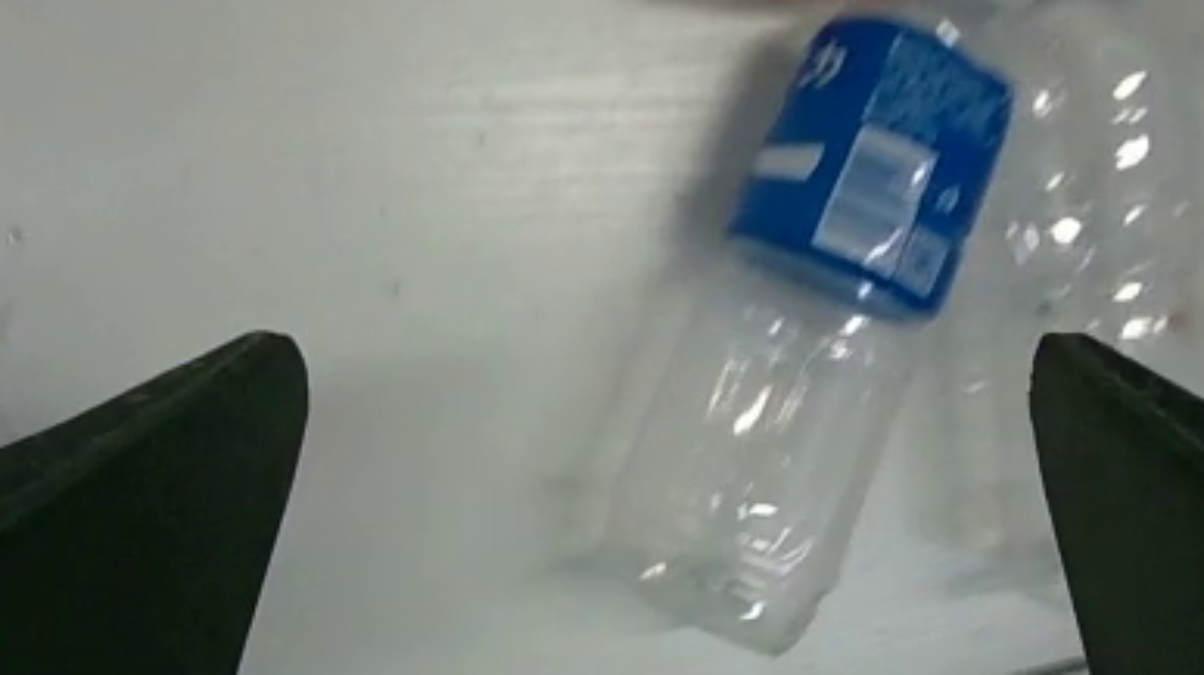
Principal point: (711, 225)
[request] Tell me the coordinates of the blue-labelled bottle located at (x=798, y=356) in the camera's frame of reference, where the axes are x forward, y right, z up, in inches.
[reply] (14.3, 1.0, -1.5)
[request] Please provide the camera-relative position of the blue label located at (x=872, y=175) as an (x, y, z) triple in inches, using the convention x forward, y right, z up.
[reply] (12.2, 1.6, 0.5)
